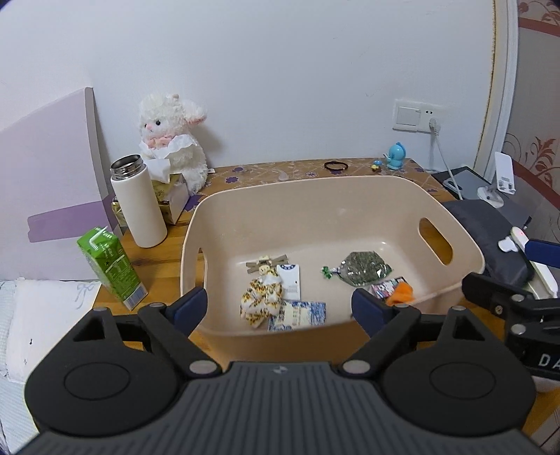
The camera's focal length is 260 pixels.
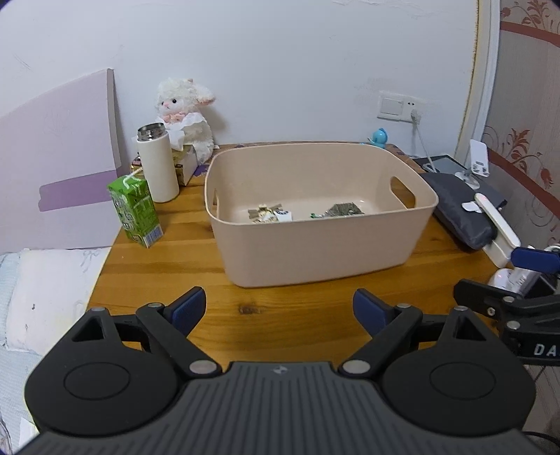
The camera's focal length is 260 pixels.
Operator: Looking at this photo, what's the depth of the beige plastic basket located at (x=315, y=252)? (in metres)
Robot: 0.289 m
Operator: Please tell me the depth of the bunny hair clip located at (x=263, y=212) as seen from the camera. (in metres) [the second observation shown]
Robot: 0.444 m
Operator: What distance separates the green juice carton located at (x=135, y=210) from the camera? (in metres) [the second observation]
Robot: 0.346 m
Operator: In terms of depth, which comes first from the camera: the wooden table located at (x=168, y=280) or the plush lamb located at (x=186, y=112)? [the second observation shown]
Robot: the wooden table
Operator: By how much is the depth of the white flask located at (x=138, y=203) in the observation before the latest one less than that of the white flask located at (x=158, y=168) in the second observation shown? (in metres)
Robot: 0.082 m
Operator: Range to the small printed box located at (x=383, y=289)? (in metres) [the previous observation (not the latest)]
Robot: 0.305 m
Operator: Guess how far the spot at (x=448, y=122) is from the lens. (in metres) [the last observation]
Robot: 0.761 m
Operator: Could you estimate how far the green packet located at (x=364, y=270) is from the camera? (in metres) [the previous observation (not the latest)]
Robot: 0.331 m
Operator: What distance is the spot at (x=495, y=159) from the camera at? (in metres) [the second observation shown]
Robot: 0.692 m
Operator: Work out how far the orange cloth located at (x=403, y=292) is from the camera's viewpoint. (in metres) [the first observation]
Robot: 0.285 m
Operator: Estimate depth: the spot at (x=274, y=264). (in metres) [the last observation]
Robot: 0.295 m
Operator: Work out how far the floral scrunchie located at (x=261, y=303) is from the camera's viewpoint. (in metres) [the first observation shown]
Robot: 0.297 m
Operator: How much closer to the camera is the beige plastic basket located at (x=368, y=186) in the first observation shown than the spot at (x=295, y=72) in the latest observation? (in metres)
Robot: 0.282 m
